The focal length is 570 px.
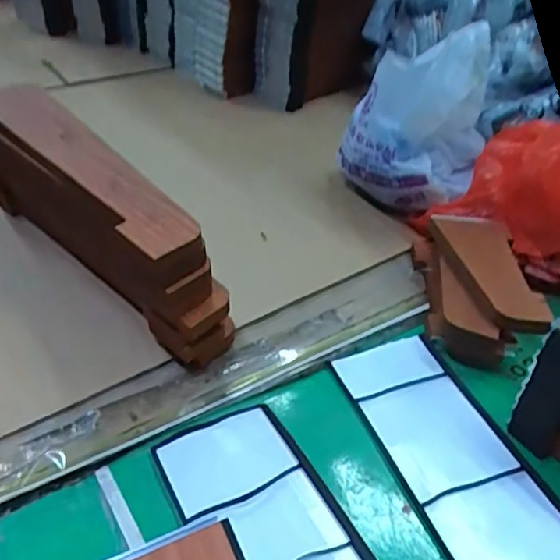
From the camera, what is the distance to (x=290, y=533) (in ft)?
1.21

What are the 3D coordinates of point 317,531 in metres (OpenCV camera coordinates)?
(0.025, 0.165, 0.371)

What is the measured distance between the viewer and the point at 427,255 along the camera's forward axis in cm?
61.5

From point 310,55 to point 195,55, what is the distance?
280 millimetres

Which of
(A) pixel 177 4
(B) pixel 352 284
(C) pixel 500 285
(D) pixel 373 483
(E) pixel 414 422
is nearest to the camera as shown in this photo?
(D) pixel 373 483

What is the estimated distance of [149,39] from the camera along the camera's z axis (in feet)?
3.71

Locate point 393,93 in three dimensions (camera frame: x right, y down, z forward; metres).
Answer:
(0.121, -0.198, 0.602)

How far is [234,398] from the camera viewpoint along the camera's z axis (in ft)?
1.53

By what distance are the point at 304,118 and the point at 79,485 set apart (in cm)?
92.6

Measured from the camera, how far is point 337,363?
501 millimetres

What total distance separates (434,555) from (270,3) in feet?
2.75

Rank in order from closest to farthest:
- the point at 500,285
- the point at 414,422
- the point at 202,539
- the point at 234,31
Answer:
the point at 202,539
the point at 414,422
the point at 500,285
the point at 234,31

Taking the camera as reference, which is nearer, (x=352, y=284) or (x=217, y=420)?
(x=217, y=420)

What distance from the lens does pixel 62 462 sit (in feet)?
1.36

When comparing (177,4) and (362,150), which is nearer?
(362,150)

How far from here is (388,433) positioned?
442mm

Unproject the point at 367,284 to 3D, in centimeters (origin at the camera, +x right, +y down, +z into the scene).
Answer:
(9.3, 0.5, 59.9)

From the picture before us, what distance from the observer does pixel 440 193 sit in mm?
637

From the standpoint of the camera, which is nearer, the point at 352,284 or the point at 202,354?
the point at 202,354

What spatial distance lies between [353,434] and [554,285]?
0.967ft

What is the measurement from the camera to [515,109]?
0.71 m

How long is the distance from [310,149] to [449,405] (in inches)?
33.90

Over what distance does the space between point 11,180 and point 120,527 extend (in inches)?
14.80
